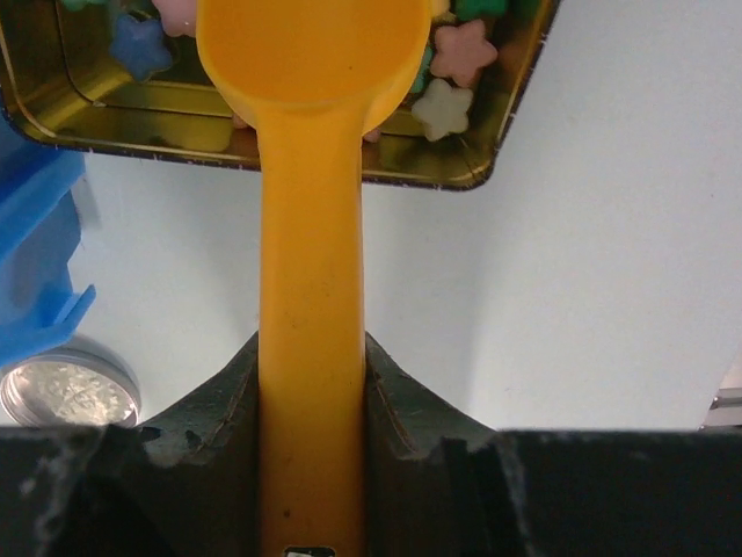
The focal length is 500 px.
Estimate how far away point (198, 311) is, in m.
0.28
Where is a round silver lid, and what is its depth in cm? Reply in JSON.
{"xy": [65, 388], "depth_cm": 32.0}
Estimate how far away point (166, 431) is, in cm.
7.6
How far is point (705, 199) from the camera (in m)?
0.23
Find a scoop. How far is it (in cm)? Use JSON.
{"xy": [311, 60], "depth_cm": 10.8}
